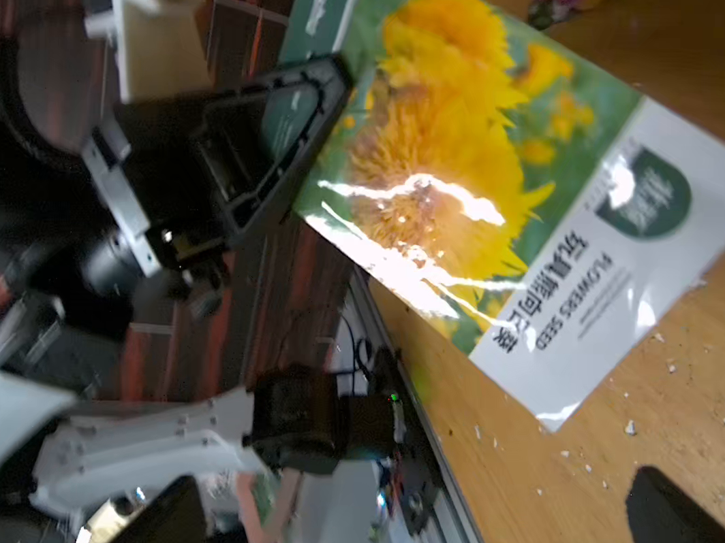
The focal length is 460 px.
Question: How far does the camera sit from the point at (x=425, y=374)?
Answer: Estimated at 48.0 cm.

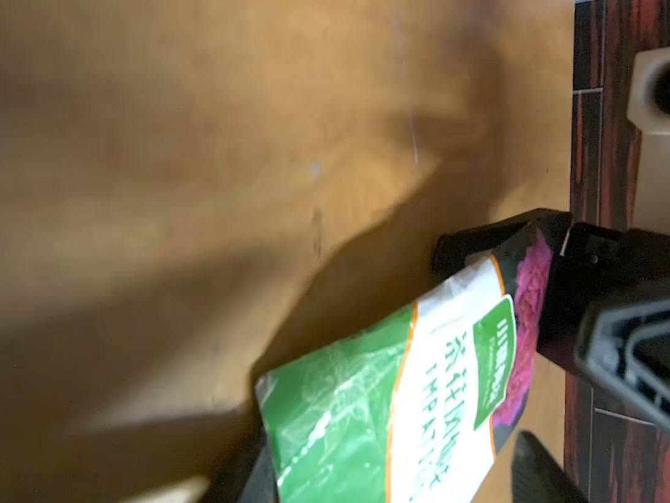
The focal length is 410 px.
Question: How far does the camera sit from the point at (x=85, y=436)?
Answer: Estimated at 7.3 cm.

